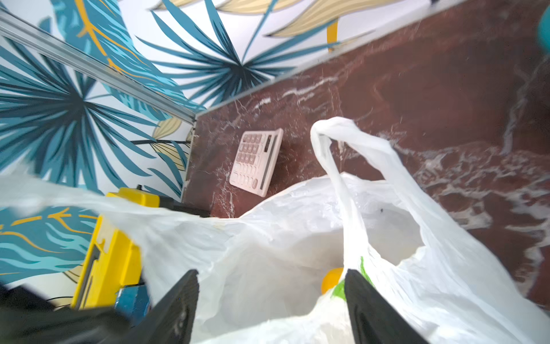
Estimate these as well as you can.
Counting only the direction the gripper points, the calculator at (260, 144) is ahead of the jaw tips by 31.0 centimeters.
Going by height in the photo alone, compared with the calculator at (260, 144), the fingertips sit lower.
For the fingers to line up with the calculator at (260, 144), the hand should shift 2.3 centimeters left.
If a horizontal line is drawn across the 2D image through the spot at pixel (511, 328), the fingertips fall above it.
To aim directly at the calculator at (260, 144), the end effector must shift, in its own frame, down.
